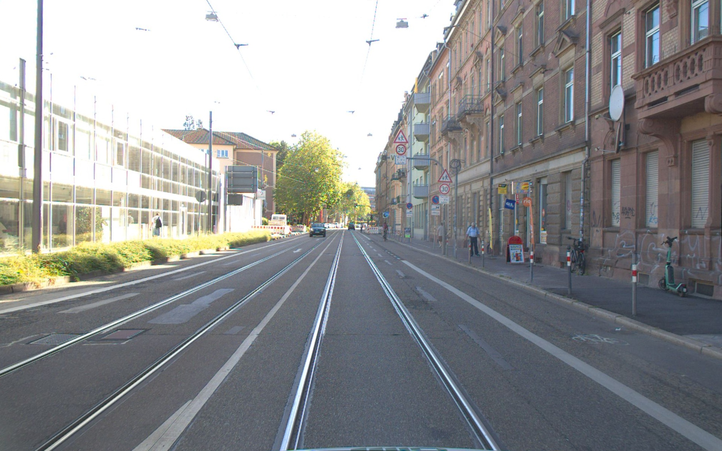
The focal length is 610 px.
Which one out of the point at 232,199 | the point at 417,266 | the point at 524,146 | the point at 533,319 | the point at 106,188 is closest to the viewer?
the point at 533,319

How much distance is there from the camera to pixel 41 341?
7.73 meters

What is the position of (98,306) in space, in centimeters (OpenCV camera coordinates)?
(-482, 144, 1088)

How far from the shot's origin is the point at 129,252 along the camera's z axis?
2033 cm

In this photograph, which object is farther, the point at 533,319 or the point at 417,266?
the point at 417,266

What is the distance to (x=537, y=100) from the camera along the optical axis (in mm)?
25190

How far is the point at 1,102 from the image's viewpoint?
21.4 metres

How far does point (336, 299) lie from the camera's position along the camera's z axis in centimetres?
1260

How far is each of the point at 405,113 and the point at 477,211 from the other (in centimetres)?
4143

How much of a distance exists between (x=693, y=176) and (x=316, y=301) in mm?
9159

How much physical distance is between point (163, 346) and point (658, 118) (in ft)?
39.9

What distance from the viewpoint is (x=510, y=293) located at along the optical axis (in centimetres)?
1471

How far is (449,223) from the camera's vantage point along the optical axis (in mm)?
45286

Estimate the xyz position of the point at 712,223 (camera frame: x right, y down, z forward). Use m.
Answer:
(7.41, 0.03, 13.01)

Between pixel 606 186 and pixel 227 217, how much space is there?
153 feet

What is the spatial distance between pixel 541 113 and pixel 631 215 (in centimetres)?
934

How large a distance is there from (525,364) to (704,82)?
8056 mm

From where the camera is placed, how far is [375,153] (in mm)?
37905

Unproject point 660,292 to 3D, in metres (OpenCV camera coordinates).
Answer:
(6.55, 1.51, 13.51)

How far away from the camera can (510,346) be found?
7861mm

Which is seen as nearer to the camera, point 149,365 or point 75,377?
point 75,377

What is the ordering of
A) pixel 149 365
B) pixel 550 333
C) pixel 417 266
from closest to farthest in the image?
pixel 149 365
pixel 550 333
pixel 417 266
